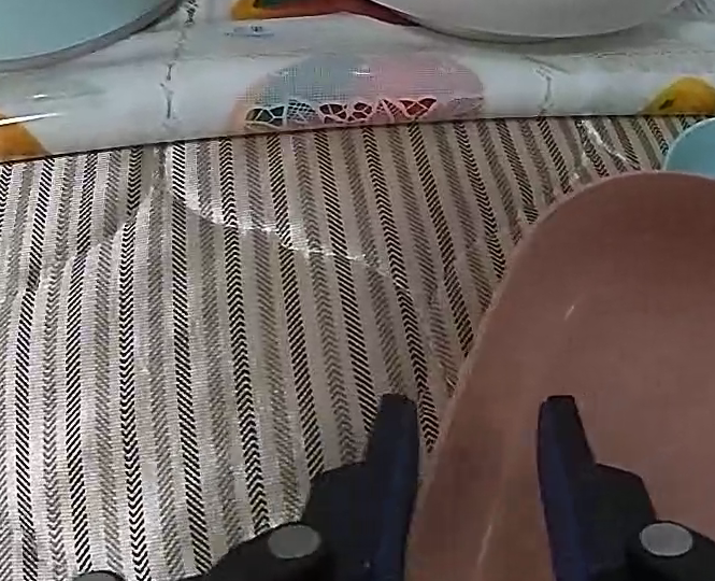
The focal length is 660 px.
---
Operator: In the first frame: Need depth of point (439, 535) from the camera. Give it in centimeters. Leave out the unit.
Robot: 10.4
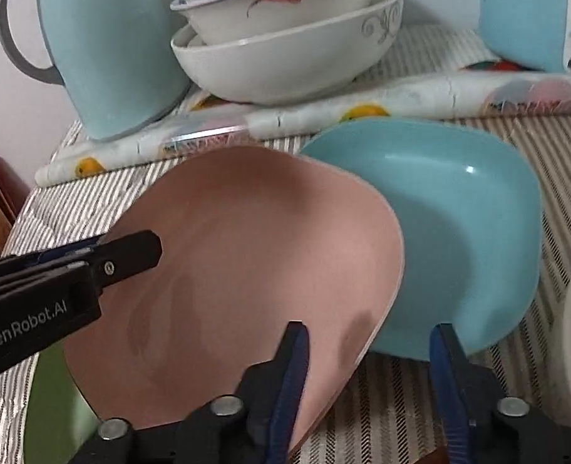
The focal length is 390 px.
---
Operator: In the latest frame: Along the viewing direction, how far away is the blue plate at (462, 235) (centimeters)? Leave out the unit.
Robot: 18.9
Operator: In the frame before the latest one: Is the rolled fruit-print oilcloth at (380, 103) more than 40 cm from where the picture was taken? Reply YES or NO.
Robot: NO
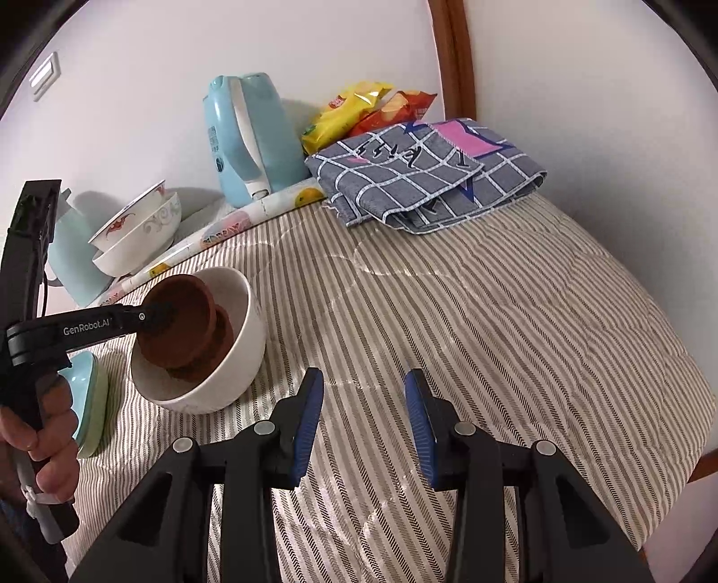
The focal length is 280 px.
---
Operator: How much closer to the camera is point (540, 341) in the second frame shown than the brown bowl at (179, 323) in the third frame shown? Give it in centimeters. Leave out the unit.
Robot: 2.8
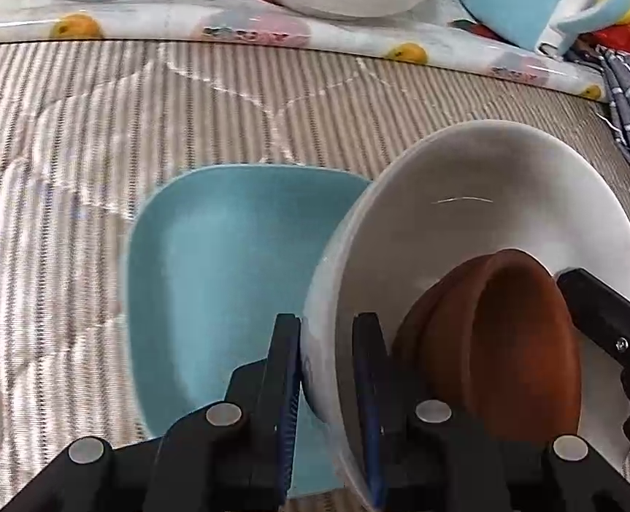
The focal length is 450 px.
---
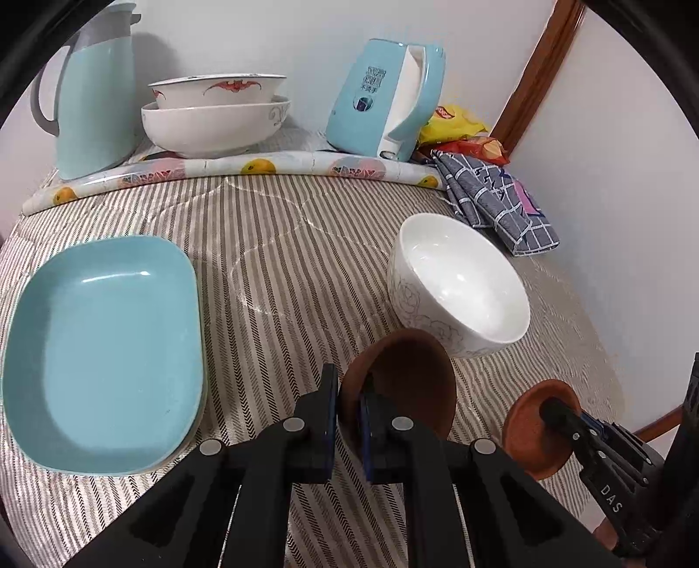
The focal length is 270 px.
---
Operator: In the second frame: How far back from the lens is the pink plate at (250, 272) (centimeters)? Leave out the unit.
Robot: 17.7
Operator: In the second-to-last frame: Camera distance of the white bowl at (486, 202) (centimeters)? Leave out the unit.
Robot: 13.7
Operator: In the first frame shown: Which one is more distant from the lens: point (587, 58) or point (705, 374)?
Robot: point (587, 58)
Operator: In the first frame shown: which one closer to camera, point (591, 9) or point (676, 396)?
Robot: point (676, 396)
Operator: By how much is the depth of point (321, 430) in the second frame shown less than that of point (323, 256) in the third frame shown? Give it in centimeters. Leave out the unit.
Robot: 12.5
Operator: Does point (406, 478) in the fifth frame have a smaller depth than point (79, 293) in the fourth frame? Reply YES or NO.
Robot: YES
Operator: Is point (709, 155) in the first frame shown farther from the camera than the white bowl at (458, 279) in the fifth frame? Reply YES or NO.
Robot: NO
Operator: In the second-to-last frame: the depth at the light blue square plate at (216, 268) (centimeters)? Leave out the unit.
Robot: 20.3
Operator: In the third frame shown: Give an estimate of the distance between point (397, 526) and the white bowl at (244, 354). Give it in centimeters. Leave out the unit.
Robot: 14.1
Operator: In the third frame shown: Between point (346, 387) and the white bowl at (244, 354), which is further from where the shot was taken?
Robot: point (346, 387)
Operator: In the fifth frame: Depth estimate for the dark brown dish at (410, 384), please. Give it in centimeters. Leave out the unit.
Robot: 13.2
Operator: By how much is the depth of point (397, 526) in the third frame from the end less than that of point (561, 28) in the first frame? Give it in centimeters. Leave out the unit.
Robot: 7.8
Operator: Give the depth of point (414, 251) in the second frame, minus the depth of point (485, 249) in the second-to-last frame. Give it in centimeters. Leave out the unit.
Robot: 4.9
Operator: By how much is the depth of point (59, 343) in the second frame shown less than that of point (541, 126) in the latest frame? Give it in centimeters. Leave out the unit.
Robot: 23.1
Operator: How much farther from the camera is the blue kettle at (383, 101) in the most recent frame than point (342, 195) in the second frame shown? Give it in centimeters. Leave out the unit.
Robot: 12.3
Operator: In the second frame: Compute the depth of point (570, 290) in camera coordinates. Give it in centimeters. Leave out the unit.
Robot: 10.4
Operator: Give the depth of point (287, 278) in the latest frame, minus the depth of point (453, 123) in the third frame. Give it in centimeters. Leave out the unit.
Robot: -12.2
